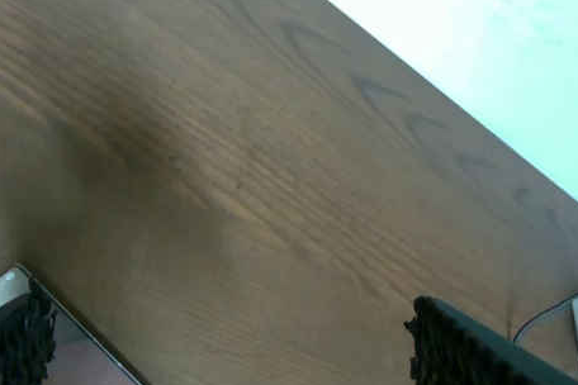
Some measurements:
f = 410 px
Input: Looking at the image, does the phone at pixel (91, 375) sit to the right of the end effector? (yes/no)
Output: No
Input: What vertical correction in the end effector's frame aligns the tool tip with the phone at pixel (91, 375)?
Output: Down by 152 millimeters
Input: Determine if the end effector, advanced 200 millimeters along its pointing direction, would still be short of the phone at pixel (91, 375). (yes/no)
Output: No
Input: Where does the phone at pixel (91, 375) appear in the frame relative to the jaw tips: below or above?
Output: Below
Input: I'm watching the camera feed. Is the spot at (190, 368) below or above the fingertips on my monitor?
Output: Below
